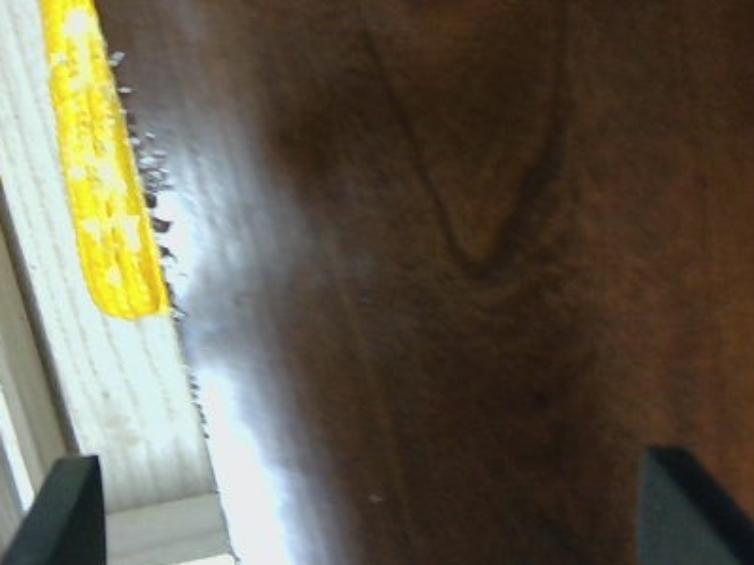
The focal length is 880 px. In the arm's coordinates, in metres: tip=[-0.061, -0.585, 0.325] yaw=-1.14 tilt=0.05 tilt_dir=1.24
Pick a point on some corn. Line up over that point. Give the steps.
Corn: pixel (116, 246)
Spot straight below the gripper: (351, 303)
Error right in the image ≈ -0.085 m
Error up in the image ≈ 0.013 m
Image right, in the arm's axes = (cos(yaw), sin(yaw)) = (cos(-1.14), sin(-1.14)) = (0.418, -0.909)
Image up, in the arm's axes = (-sin(yaw), cos(yaw)) = (0.909, 0.418)
Move = error right × image right + error up × image up = -0.085 × (0.418, -0.909) + 0.013 × (0.909, 0.418) = (-0.024, 0.083) m
Goal = tip + move = (-0.061, -0.585) + (-0.024, 0.083) = (-0.085, -0.502) m
Distance to move = √((-0.024)² + 0.083²) = 0.086 m
Lined up to begin with (within 0.02 m)? 0.086 ≥ 0.02, so no
